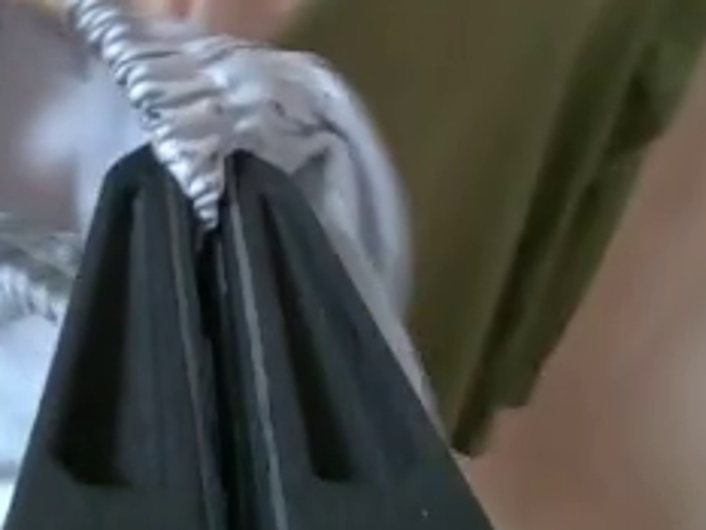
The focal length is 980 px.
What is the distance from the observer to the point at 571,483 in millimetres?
1115

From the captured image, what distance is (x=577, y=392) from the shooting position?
1032 millimetres

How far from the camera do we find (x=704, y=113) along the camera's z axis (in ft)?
2.562

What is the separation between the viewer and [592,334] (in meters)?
0.966

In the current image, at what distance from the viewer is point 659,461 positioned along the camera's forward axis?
41.07 inches
